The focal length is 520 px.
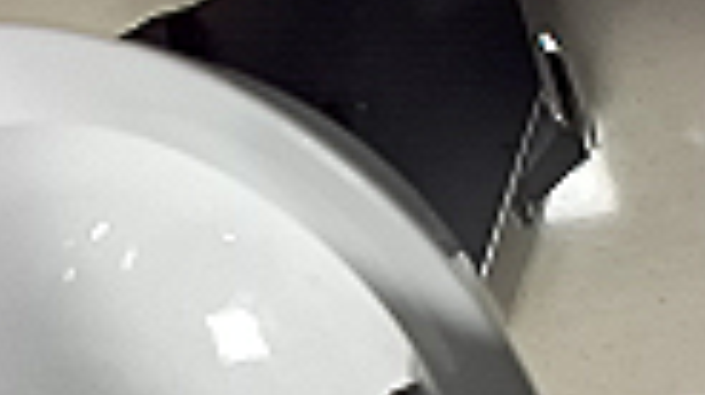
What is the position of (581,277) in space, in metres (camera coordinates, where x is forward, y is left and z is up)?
(0.763, -0.342, -0.120)

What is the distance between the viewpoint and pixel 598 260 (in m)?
0.75

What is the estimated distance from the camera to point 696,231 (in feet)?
2.25

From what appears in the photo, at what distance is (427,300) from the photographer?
0.393 feet

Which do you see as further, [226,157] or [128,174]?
[128,174]

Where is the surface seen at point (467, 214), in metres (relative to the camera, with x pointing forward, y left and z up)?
(0.490, -0.109, -0.016)

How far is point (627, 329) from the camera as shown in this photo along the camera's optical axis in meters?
0.75

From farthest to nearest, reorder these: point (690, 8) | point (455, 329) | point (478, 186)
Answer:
point (690, 8) → point (478, 186) → point (455, 329)

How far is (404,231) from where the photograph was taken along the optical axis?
11.8 centimetres

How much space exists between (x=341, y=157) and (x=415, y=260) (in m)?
0.03

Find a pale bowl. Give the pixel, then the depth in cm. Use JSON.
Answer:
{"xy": [151, 289], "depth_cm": 16.2}

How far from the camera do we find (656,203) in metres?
0.70

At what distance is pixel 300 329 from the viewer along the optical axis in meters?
0.16

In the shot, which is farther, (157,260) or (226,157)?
(157,260)

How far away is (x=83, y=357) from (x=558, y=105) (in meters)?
0.42

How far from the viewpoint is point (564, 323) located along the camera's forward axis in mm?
788

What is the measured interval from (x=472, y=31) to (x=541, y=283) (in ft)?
1.53

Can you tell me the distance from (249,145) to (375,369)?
7.5 centimetres
